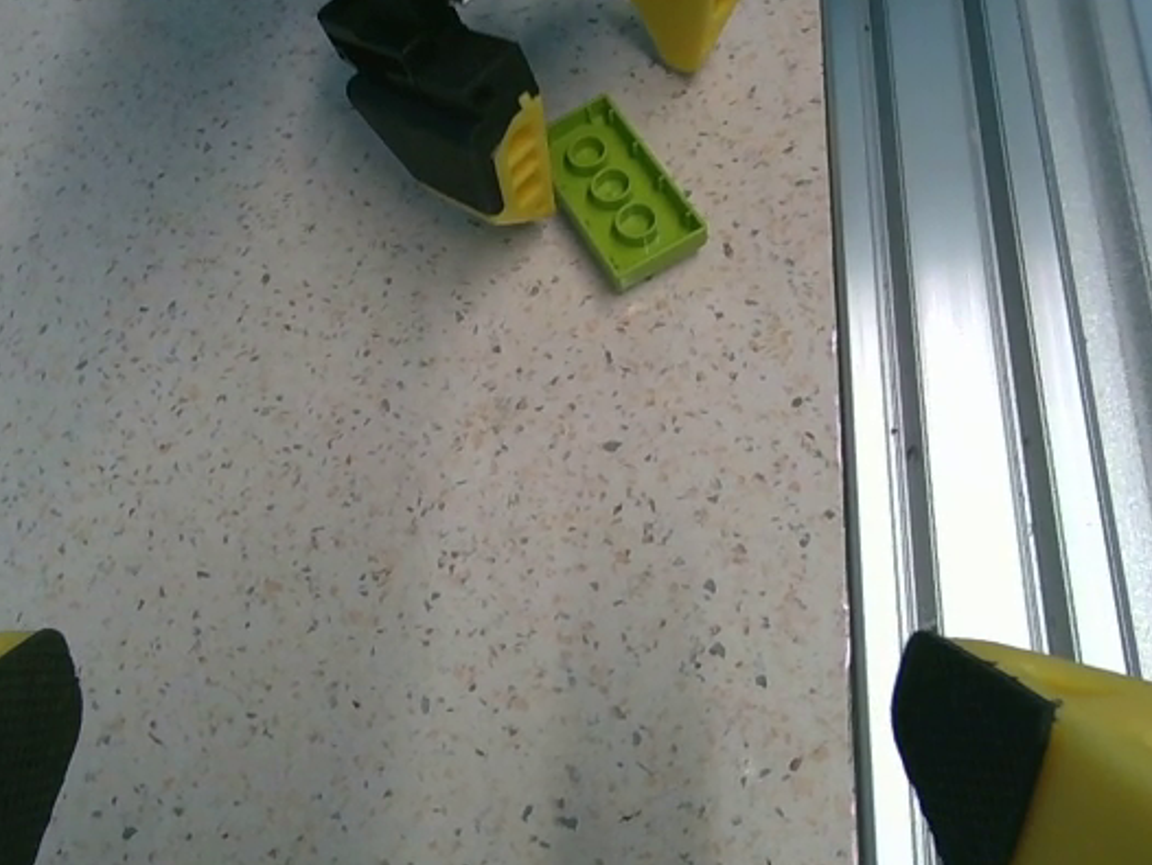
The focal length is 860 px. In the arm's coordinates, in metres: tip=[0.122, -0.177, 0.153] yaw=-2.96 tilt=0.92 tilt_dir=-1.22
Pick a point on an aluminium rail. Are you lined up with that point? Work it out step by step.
Aluminium rail: at (955, 283)
Going straight down, the gripper lands at: (609, 728)
Error right in the picture ≈ 0.107 m
Error up in the picture ≈ 0.119 m
Picture right, in the arm's axes = (cos(yaw), sin(yaw)) = (cos(-2.96), sin(-2.96)) = (-0.984, -0.181)
Picture up, in the arm's axes = (-sin(yaw), cos(yaw)) = (0.181, -0.984)
Move = error right × picture right + error up × picture up = 0.107 × (-0.984, -0.181) + 0.119 × (0.181, -0.984) = (-0.084, -0.136) m
Goal = tip + move = (0.122, -0.177) + (-0.084, -0.136) = (0.038, -0.313) m
Length of the move = √((-0.084)² + (-0.136)²) = 0.160 m
Lined up (within 0.02 m)? 0.160 ≥ 0.02, so no
